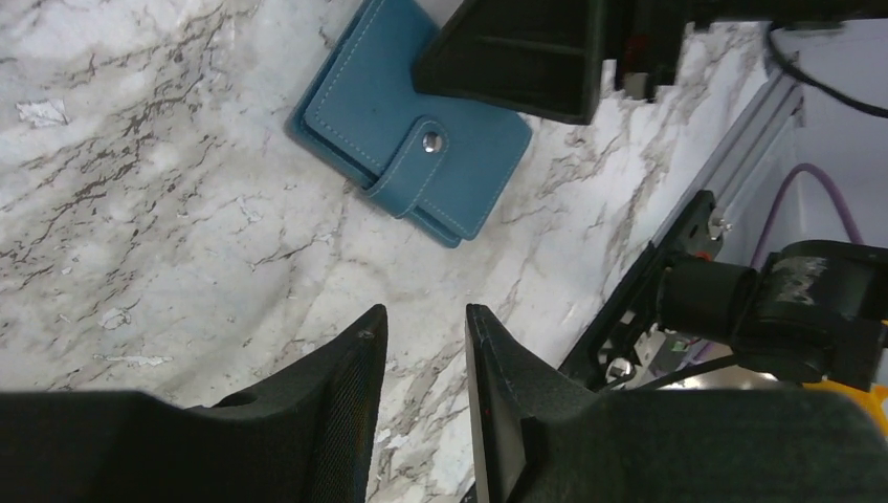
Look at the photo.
[request] find the forward offset of the card holder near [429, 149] from the fingertips along the gripper's axis
(1) 4.7 centimeters
(2) 8.9 centimeters
[reply] (2) 8.9 centimeters
